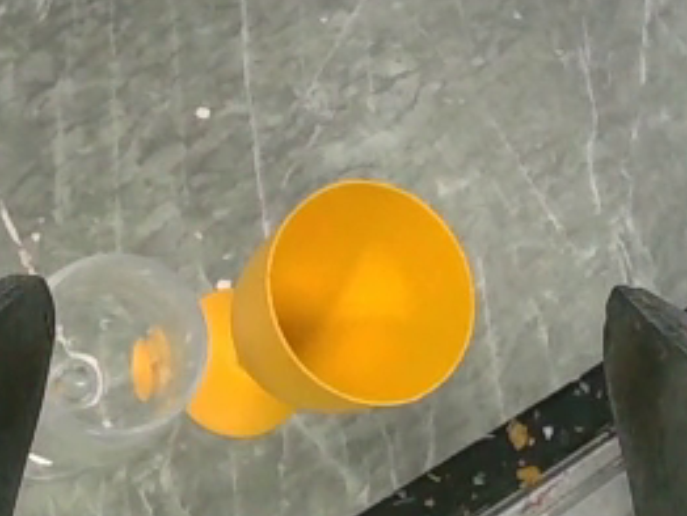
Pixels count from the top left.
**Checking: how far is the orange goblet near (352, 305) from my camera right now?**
0.458 meters.

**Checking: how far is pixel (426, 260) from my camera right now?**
0.412 meters.

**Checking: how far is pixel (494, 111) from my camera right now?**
0.620 meters.

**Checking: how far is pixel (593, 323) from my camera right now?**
0.609 meters.

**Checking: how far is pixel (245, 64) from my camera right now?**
0.564 meters.

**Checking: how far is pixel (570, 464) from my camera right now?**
0.585 meters.

